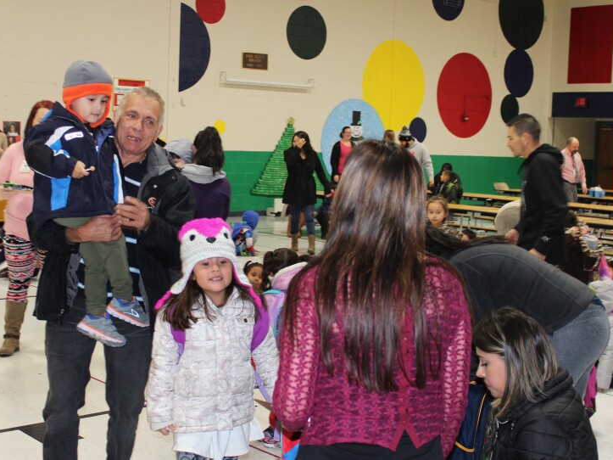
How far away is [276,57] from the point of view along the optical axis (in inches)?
604

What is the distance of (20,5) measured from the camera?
12135 millimetres

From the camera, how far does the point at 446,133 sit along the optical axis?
1864cm

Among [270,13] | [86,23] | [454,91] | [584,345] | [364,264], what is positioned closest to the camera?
[364,264]

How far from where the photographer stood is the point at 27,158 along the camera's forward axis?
104 inches

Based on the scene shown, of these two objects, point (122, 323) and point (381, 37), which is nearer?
point (122, 323)

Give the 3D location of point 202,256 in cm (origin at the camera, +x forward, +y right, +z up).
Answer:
(266, -35, -9)

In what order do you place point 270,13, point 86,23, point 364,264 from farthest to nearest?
1. point 270,13
2. point 86,23
3. point 364,264

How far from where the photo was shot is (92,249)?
2667 mm

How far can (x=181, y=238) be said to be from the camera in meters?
2.74

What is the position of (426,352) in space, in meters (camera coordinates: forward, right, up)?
(1.75, 0.26, -0.27)

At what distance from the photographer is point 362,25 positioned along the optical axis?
55.0ft

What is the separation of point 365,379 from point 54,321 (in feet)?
4.66

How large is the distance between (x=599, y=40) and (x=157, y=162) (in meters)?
19.2

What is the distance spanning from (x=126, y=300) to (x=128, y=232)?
0.79ft

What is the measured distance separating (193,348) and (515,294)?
3.76ft

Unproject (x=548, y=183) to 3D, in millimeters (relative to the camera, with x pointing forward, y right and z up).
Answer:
(4667, 1395, 266)

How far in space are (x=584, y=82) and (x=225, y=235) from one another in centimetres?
1924

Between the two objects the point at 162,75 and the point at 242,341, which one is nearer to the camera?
the point at 242,341

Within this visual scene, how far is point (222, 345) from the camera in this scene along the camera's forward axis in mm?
2701

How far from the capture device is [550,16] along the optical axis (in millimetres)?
20716

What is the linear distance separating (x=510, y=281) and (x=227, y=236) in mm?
1008

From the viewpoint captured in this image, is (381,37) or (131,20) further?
(381,37)
